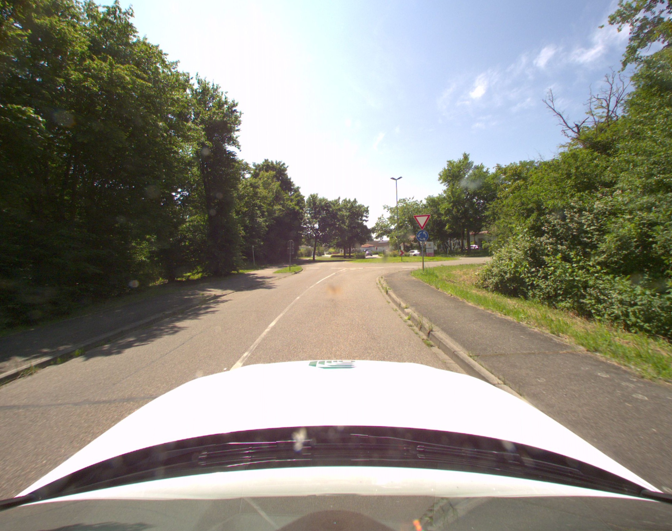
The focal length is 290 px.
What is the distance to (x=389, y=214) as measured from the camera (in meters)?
61.2

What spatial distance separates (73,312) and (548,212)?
16.4 m

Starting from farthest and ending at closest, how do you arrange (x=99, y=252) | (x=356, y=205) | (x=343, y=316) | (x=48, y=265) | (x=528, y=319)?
(x=356, y=205), (x=99, y=252), (x=48, y=265), (x=343, y=316), (x=528, y=319)

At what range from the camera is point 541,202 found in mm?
10255

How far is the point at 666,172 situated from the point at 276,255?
32.9 m

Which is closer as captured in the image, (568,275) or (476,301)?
(476,301)

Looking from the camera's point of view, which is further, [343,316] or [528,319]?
[343,316]

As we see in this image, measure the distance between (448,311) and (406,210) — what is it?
160 ft

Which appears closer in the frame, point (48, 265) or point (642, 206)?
point (642, 206)

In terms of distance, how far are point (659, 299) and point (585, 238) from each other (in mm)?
3379

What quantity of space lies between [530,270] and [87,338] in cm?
1233

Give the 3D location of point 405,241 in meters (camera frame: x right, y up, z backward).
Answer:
(12.85, 4.53, -53.94)

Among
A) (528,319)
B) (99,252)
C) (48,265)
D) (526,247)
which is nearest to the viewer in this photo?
(528,319)

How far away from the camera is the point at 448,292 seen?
933 cm

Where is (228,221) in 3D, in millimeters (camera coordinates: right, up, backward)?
(-8347, 3416, -21782)

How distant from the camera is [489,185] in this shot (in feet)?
139

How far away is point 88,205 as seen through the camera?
11432mm

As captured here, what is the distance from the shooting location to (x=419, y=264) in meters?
27.5

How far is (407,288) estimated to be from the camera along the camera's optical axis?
35.1ft

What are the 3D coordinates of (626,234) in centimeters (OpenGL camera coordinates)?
(695, 74, -705)

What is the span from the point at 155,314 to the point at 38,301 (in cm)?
394

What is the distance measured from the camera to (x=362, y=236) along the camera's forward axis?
6469 centimetres

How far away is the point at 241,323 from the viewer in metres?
6.37
